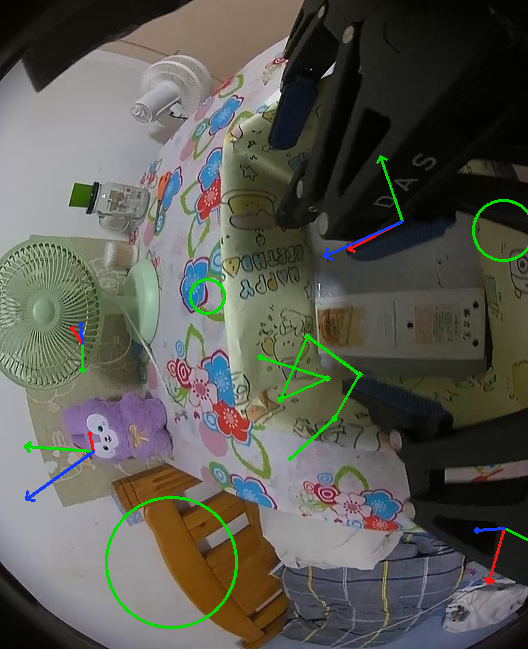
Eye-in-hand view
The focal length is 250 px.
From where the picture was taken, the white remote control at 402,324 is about 14.5 cm away.
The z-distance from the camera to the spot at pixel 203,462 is 34.8 cm.
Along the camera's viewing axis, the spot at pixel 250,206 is 15.1 cm out.
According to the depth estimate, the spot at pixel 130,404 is 37.9 cm from the camera.
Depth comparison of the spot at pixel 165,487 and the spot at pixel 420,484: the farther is the spot at pixel 165,487.
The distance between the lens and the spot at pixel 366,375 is 16.9 cm.
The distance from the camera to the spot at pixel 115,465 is 38.0 cm.
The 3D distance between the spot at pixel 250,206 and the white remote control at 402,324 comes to 12.4 cm.
